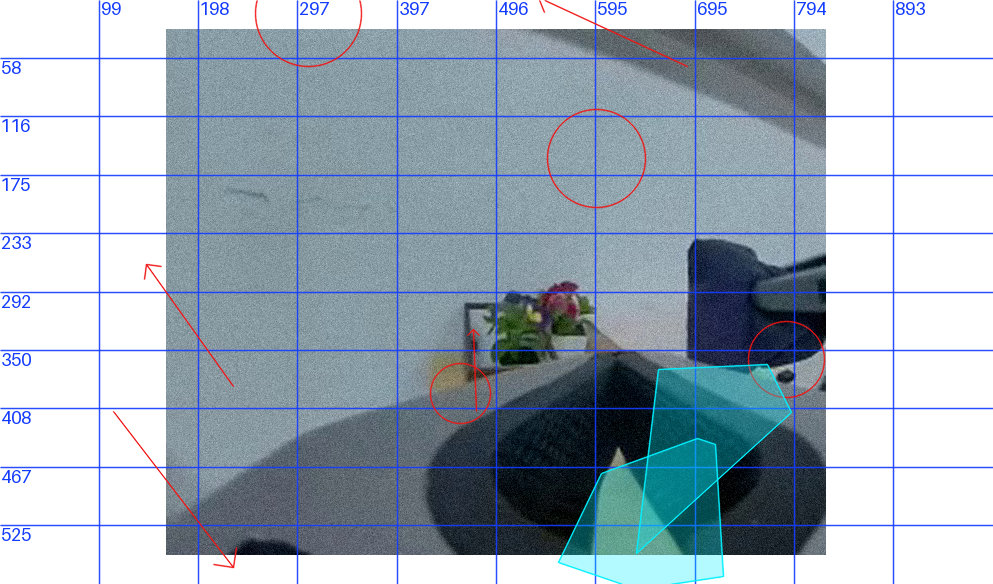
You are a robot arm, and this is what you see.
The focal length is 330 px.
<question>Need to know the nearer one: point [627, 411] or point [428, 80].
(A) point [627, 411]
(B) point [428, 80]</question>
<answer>(A)</answer>
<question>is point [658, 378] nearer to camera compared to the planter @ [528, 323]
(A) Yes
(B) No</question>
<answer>(A)</answer>
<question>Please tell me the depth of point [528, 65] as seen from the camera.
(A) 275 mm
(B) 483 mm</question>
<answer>(B)</answer>
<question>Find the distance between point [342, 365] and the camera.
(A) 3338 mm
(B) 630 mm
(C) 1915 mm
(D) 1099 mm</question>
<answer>(B)</answer>
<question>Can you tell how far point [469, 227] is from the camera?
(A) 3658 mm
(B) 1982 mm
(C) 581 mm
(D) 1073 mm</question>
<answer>(C)</answer>
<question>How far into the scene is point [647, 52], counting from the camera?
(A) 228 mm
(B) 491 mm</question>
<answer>(B)</answer>
